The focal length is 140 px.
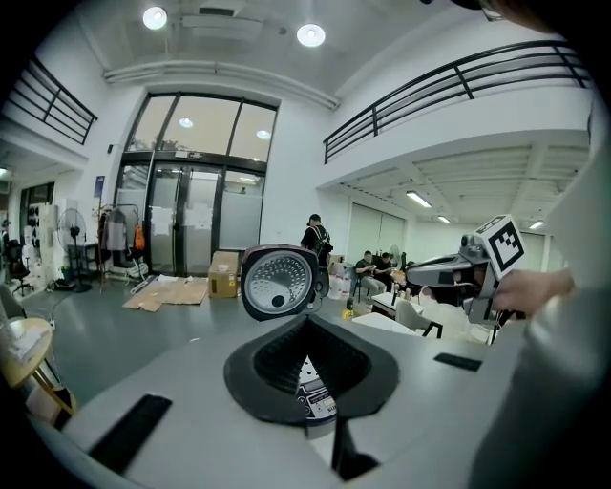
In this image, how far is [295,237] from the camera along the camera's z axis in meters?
3.27

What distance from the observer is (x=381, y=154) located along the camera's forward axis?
1.67 metres

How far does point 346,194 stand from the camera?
3734mm

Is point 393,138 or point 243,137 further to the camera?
point 243,137

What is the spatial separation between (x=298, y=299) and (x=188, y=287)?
110.21 inches

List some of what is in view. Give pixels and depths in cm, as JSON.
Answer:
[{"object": "lid", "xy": [280, 280], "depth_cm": 46.0}]

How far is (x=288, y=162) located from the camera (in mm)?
3005

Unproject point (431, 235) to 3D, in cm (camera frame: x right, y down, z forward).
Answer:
(472.9, -31.7, 445.4)

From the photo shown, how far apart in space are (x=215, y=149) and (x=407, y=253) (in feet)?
22.87

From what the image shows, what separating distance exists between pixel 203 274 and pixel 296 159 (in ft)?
10.83

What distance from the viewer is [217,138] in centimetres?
245.0

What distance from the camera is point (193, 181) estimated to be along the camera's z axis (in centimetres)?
240.1

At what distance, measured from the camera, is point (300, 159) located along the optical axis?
10.113 ft

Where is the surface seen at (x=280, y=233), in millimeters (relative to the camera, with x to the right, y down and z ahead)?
(-571, -227, 3135)

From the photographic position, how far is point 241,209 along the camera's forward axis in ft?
9.65

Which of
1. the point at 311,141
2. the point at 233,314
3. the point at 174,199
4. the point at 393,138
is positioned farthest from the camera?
the point at 311,141

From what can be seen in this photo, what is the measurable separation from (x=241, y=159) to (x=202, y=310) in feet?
9.85

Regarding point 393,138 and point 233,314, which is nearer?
point 393,138
